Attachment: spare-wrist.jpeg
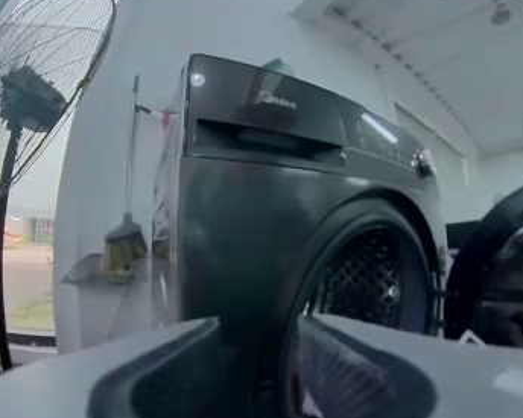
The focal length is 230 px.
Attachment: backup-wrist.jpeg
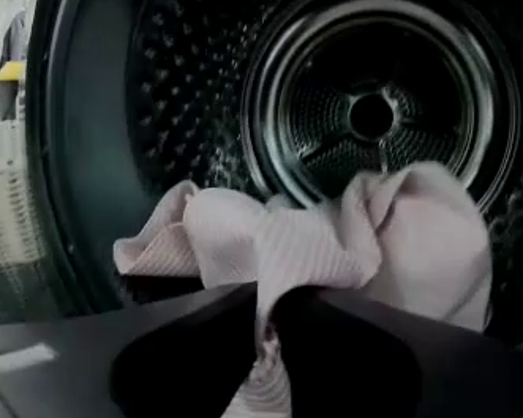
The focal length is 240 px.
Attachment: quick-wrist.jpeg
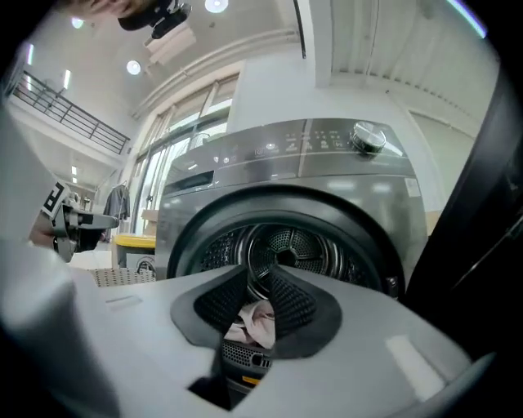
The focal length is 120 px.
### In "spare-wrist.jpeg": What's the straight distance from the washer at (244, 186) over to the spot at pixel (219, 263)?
About 7.4 cm

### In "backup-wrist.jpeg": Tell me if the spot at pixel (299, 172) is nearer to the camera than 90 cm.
Yes

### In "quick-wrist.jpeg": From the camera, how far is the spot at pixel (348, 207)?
About 15.5 cm

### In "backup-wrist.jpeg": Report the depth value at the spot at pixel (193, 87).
About 38.0 cm

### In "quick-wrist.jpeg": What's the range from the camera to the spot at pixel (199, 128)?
About 199.8 cm

